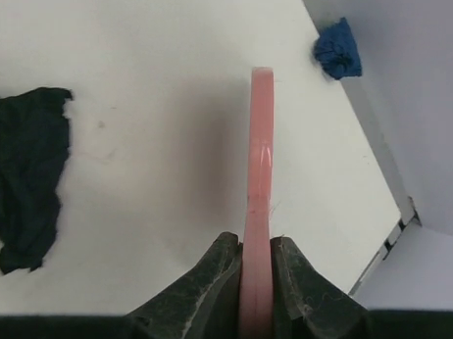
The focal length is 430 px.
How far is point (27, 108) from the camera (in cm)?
18.8
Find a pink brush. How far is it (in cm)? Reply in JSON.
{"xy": [261, 152], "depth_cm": 14.7}
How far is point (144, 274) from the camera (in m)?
0.27
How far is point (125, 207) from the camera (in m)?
0.25
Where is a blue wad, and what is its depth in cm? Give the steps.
Location: (337, 49)
Endpoints: (325, 26), (345, 76)
Size in pixels = √((345 − 325)² + (76 − 26)²) = 54 px
True size ≈ 4.0 cm
Distance = focal length × true size ÷ size in pixels = 430 × 4.0 ÷ 54 = 31.9 cm
